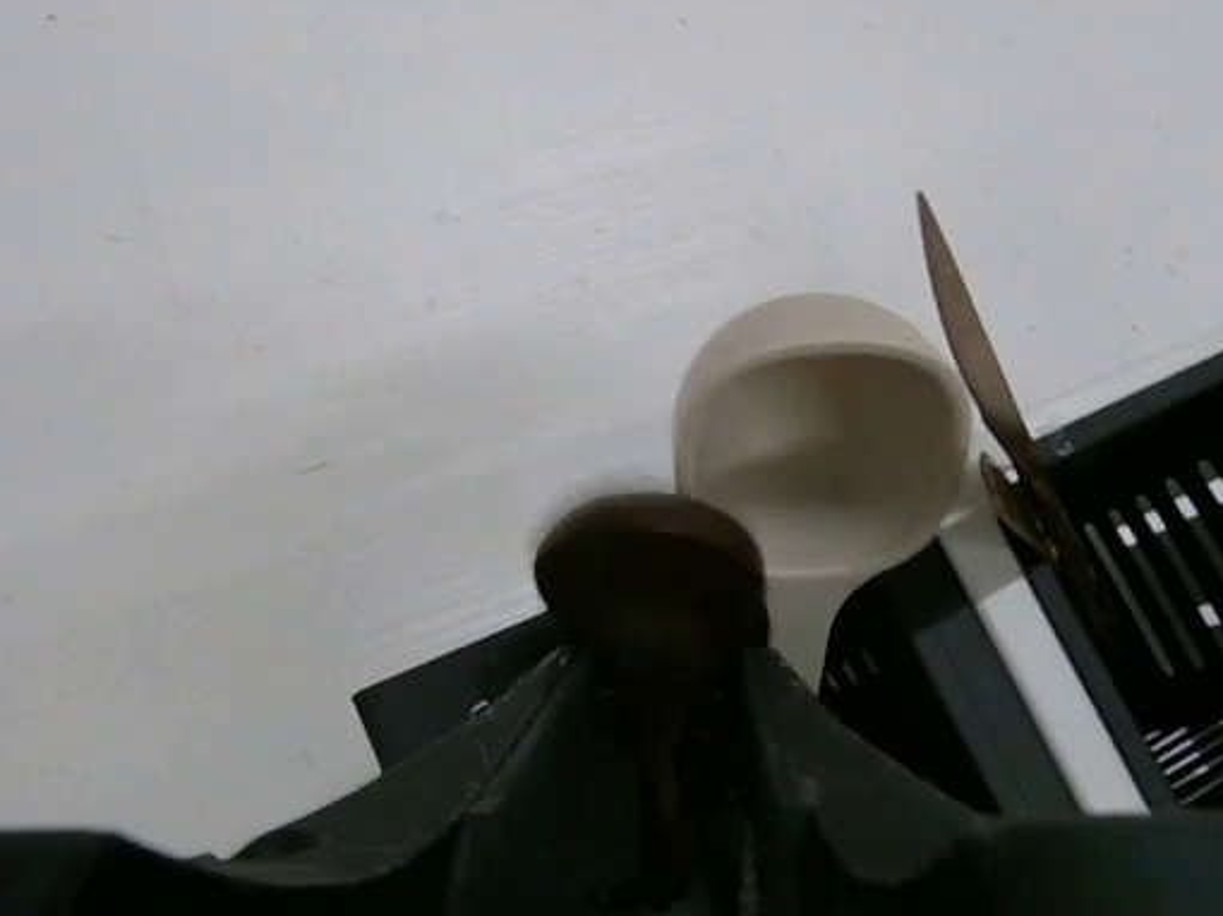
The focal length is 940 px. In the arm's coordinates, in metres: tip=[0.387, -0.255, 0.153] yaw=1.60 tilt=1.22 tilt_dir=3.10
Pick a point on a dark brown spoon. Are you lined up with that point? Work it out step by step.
Dark brown spoon: at (651, 564)
Going straight down, the gripper lands at: (660, 666)
Offset right in the image ~ -0.005 m
Offset up in the image ~ 0.009 m
Image right, in the arm's axes = (cos(yaw), sin(yaw)) = (cos(1.60), sin(1.60)) = (-0.029, 1.000)
Image up, in the arm's axes = (-sin(yaw), cos(yaw)) = (-1.000, -0.029)
Move = offset right * image right + offset up * image up = -0.005 * (-0.029, 1.000) + 0.009 * (-1.000, -0.029) = (-0.009, -0.005) m
Target = tip + move = (0.387, -0.255) + (-0.009, -0.005) = (0.378, -0.260) m
Distance to move = sqrt((-0.009)**2 + (-0.005)**2) = 0.010 m
Lined up (within 0.02 m)? 0.010 < 0.02, so yes
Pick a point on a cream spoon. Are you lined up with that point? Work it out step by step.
Cream spoon: at (823, 432)
Going straight down, the gripper lands at: (660, 666)
Offset right in the image ~ 0.021 m
Offset up in the image ~ 0.031 m
Image right, in the arm's axes = (cos(yaw), sin(yaw)) = (cos(1.60), sin(1.60)) = (-0.029, 1.000)
Image up, in the arm's axes = (-sin(yaw), cos(yaw)) = (-1.000, -0.029)
Move = offset right * image right + offset up * image up = 0.021 * (-0.029, 1.000) + 0.031 * (-1.000, -0.029) = (-0.032, 0.020) m
Target = tip + move = (0.387, -0.255) + (-0.032, 0.020) = (0.355, -0.235) m
Distance to move = sqrt((-0.032)**2 + 0.020**2) = 0.038 m
Lined up (within 0.02 m)? 0.038 >= 0.02, so no
